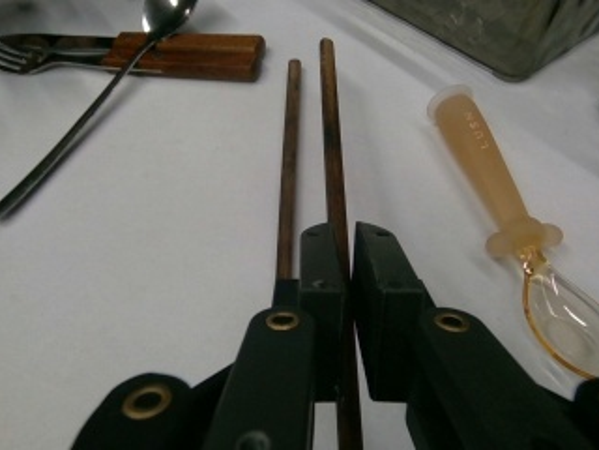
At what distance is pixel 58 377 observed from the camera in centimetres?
14.5

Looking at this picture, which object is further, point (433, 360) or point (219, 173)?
point (219, 173)

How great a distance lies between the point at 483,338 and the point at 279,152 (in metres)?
0.145

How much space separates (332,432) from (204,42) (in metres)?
0.215

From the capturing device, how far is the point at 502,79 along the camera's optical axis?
0.201 m

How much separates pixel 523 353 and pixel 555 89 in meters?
0.134

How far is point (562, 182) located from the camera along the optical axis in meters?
0.164

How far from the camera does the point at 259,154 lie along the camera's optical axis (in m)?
0.194

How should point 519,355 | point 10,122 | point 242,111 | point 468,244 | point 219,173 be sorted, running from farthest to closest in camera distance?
point 10,122 → point 242,111 → point 219,173 → point 468,244 → point 519,355

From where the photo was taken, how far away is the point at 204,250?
168mm

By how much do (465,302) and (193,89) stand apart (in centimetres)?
18.0

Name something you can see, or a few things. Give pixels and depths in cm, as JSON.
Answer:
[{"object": "translucent amber spoon", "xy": [525, 244], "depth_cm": 14.2}, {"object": "fork", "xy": [8, 49], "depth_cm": 26.5}]

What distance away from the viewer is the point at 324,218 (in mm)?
169

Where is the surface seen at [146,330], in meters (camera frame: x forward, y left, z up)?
(0.151, 0.057, -0.039)

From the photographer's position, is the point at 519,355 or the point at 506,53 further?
the point at 506,53

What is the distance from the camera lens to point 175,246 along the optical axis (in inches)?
6.72

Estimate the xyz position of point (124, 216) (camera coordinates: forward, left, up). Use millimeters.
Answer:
(184, 79, 4)

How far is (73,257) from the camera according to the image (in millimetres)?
174
